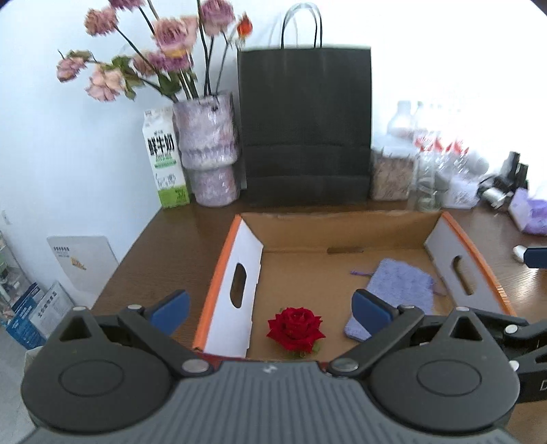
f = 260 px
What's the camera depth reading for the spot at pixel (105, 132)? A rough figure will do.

around 584 mm

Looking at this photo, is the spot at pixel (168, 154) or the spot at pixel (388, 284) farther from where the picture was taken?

the spot at pixel (168, 154)

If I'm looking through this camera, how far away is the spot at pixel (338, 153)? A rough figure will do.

around 478 mm

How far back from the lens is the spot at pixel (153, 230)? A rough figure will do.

around 504 mm

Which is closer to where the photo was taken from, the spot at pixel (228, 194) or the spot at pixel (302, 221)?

the spot at pixel (302, 221)

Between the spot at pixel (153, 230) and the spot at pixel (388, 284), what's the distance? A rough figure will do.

around 456 mm

